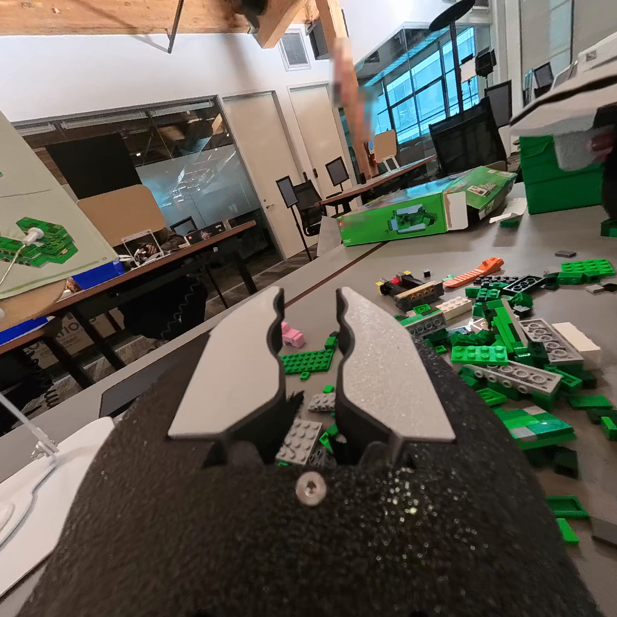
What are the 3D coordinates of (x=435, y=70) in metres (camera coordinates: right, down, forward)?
(2.264, -4.250, 4.623)

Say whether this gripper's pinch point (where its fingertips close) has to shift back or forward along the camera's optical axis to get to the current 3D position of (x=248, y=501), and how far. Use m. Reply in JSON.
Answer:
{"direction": "back", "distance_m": 0.096}

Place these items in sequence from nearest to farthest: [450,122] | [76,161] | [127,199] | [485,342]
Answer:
[485,342]
[76,161]
[127,199]
[450,122]

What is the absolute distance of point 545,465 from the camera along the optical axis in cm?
12.9

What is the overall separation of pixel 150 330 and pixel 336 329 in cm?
176.5

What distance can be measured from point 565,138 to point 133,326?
2057 millimetres

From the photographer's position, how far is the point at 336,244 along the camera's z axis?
2.981 metres

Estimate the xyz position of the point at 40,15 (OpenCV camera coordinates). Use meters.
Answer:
(-2.534, -2.772, 2.452)

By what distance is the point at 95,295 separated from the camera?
4.363ft

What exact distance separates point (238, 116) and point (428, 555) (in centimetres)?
478.4

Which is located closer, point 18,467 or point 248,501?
point 248,501

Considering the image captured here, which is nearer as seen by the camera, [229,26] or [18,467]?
[18,467]

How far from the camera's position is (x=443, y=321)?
0.237 metres

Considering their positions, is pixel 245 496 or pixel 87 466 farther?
pixel 87 466

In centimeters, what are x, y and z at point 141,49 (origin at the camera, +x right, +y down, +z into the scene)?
(-193.3, -299.5, 299.1)

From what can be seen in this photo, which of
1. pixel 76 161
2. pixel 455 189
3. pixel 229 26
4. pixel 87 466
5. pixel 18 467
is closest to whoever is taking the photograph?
pixel 87 466

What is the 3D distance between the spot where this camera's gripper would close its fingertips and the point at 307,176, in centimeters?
483.3

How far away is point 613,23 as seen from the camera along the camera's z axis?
12.910 ft

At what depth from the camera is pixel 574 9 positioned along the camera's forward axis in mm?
4194

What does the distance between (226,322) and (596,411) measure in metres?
0.197

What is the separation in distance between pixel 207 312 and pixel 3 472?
10.388 ft

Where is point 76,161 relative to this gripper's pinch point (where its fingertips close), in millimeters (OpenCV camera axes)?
(-1009, -629, 983)

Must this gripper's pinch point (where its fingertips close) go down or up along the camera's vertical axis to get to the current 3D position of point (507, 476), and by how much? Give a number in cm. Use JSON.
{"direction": "down", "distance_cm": 4.5}

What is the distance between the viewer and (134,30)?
112.87 inches

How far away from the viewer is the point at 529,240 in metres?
0.350

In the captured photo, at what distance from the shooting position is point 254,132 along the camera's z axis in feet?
12.849

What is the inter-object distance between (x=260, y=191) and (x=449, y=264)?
13.857 feet
